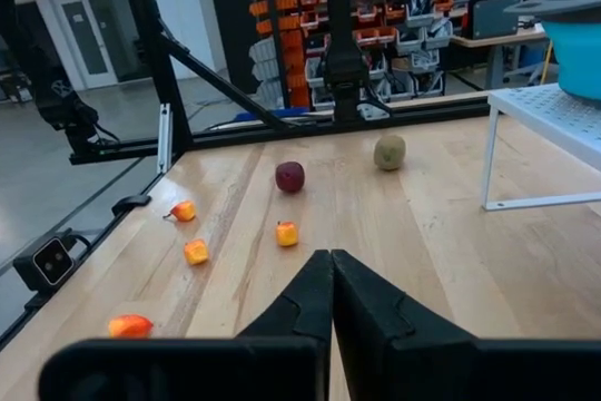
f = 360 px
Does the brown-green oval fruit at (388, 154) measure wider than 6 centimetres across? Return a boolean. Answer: false
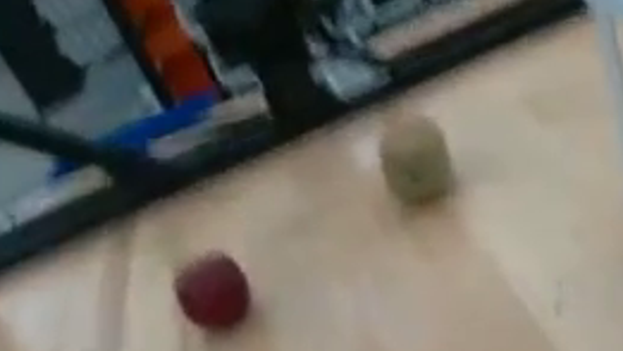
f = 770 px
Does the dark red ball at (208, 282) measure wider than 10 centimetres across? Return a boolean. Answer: false
